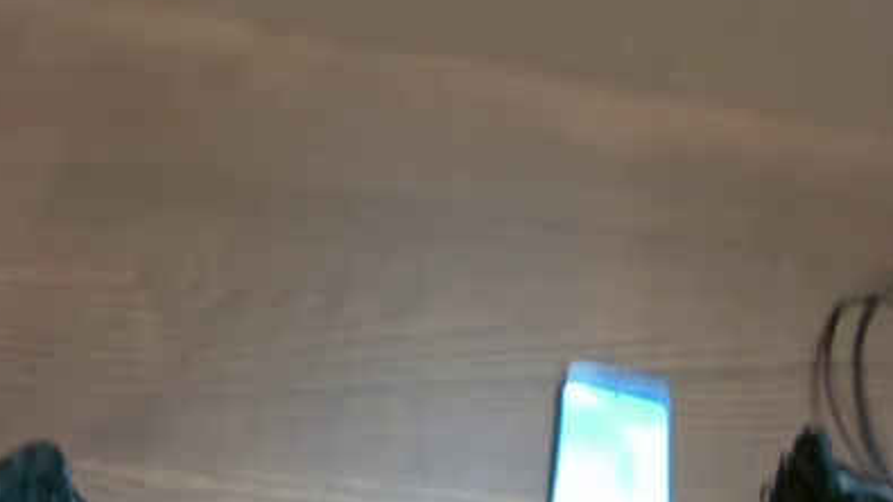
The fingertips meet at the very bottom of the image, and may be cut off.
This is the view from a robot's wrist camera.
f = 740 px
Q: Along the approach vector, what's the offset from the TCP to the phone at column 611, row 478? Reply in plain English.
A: Counting only the direction the gripper points, the phone at column 611, row 478 is ahead of the jaw tips by 26.9 cm.
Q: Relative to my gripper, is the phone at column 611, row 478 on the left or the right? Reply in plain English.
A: The side of the gripper that the phone at column 611, row 478 is on is the right.
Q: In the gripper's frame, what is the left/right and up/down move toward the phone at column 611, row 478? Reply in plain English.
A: The in-plane displacement from the gripper axis to the phone at column 611, row 478 amounts to 10.9 cm right and 26.7 cm down.
